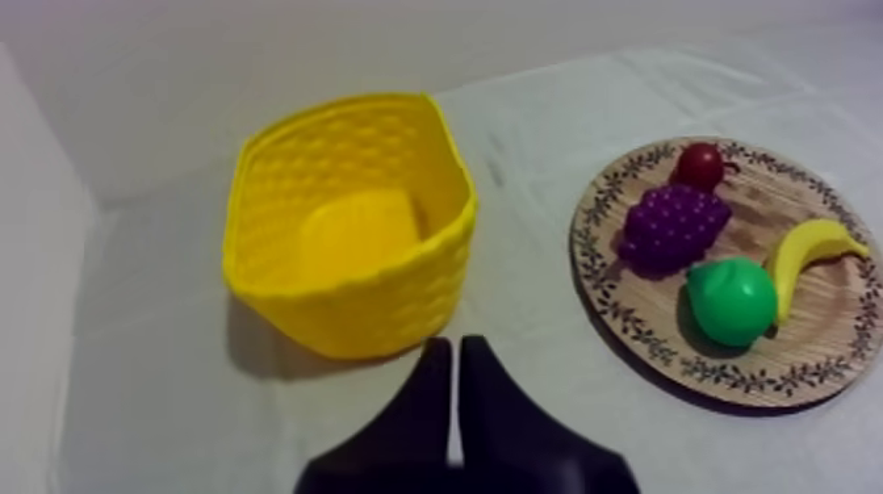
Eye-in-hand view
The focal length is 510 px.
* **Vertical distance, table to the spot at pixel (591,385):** 0 inches
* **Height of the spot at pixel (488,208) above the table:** 0 inches
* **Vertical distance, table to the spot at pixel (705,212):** 2 inches
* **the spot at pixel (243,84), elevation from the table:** 4 inches
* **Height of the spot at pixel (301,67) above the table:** 4 inches
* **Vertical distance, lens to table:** 14 inches
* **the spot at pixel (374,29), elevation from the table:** 4 inches
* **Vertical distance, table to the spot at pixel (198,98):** 4 inches
